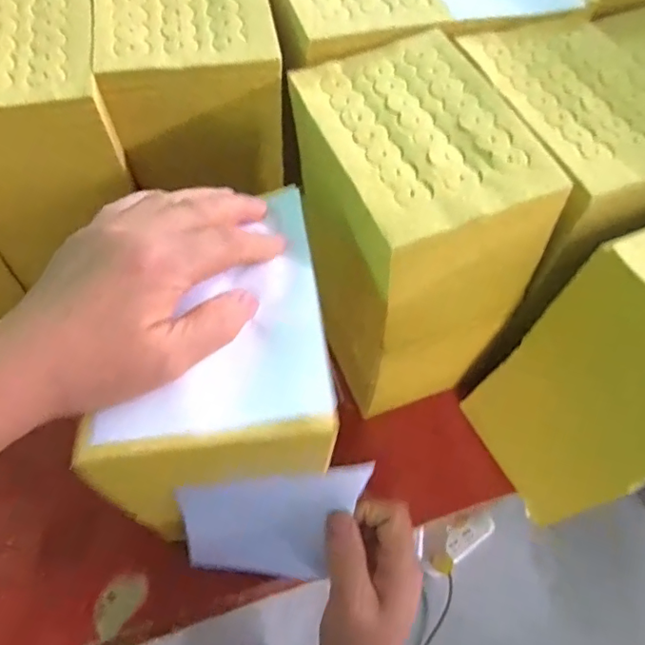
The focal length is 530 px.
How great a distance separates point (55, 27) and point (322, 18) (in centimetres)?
17.7

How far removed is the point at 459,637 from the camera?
1.228 m

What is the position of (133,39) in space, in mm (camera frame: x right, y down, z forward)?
(-123, -184, 344)

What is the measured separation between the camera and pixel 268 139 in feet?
1.310

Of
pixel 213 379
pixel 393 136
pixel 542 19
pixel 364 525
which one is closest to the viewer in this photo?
pixel 213 379

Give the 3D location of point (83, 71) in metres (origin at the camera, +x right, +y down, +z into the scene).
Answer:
(-0.148, -0.155, 0.326)

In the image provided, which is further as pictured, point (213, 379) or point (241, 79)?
point (241, 79)

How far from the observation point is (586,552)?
3.801 ft

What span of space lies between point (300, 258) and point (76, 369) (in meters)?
0.130

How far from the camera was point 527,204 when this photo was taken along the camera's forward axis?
294 mm

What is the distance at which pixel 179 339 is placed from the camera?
0.239m

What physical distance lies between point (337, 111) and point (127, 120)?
0.146 metres

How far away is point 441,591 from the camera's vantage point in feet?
3.901

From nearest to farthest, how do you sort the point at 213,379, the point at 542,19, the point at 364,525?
the point at 213,379
the point at 364,525
the point at 542,19

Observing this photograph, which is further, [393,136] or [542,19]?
[542,19]

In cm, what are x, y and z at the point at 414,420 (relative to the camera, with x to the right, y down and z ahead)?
(8.1, 8.6, 46.5)

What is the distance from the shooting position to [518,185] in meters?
0.296

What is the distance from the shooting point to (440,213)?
11.40 inches

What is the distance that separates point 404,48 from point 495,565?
1221 mm

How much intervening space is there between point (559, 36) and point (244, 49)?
0.231 m

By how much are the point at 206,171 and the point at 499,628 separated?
122.0 cm

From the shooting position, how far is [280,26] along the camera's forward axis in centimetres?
36.0

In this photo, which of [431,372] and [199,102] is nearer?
[199,102]
